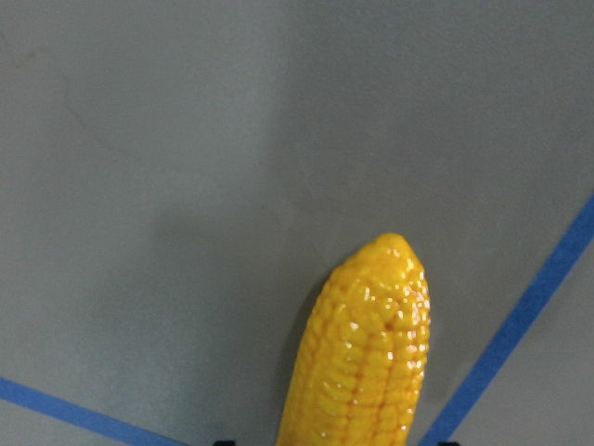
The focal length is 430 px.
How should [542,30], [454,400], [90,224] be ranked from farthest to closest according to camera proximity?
[454,400] → [90,224] → [542,30]

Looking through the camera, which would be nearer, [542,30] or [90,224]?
[542,30]

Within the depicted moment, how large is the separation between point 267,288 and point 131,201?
0.057m

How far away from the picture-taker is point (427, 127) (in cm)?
13.9

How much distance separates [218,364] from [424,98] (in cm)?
12.3

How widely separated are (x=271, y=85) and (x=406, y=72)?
4.2 centimetres

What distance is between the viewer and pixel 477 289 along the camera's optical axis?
0.156 metres

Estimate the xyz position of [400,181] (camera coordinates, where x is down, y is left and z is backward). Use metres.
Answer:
(-0.013, -0.035, -0.144)

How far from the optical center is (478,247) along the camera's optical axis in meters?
0.151

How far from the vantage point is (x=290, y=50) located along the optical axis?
132 millimetres

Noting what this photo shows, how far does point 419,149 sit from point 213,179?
0.069 m

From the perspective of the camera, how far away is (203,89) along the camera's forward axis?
136 millimetres

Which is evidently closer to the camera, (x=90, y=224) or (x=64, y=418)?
(x=90, y=224)

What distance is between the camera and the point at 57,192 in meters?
0.147

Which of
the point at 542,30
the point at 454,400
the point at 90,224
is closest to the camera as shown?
the point at 542,30

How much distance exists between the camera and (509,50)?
13.2 centimetres

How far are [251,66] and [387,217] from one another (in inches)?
2.64

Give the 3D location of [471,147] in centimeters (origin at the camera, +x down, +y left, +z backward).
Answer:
(-2.4, -5.7, -14.0)

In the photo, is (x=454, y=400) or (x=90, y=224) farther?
(x=454, y=400)

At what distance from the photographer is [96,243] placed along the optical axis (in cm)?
15.3

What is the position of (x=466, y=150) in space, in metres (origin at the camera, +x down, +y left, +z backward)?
(-0.023, -0.056, -0.141)

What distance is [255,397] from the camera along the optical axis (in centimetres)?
17.2

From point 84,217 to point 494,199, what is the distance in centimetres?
14.1
